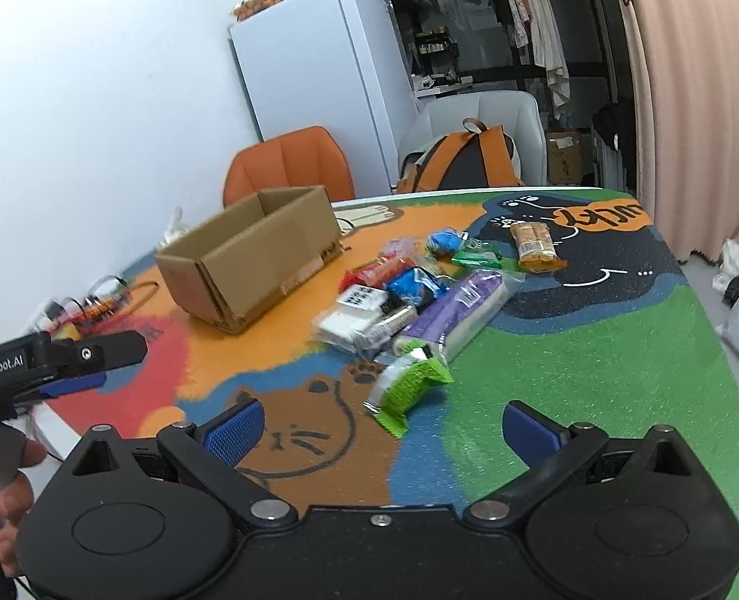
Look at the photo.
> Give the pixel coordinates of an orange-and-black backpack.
x=463, y=158
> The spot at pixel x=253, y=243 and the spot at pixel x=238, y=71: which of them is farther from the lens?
the spot at pixel x=238, y=71
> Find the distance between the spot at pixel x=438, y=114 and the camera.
around 104.2 centimetres
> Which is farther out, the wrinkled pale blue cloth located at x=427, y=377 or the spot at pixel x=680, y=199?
I can't tell, because I don't see any wrinkled pale blue cloth.
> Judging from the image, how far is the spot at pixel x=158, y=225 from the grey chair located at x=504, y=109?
around 108.2 centimetres
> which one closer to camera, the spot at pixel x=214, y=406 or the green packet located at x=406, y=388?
the green packet located at x=406, y=388
